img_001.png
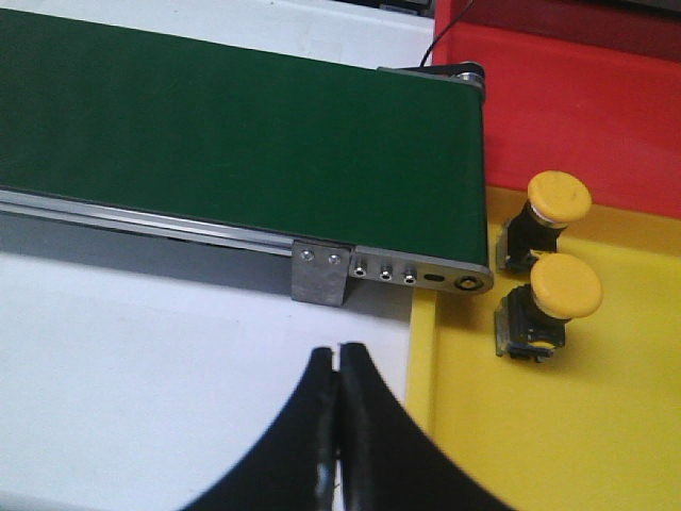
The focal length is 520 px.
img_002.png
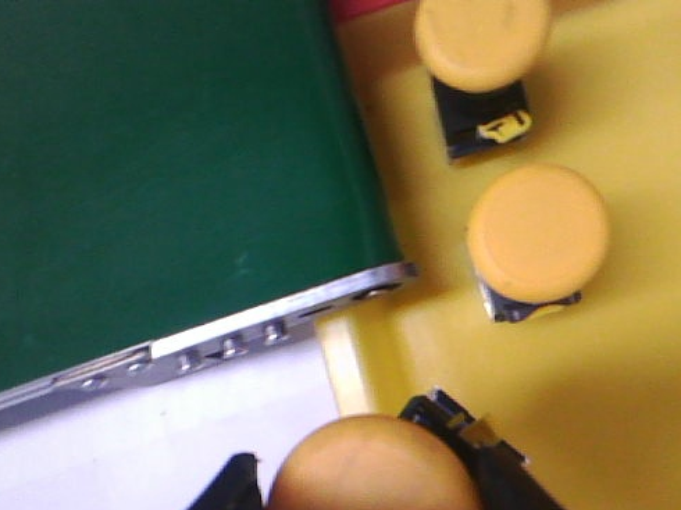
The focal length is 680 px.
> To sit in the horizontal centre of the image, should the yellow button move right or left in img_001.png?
left
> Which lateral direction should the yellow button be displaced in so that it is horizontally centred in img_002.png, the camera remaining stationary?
left
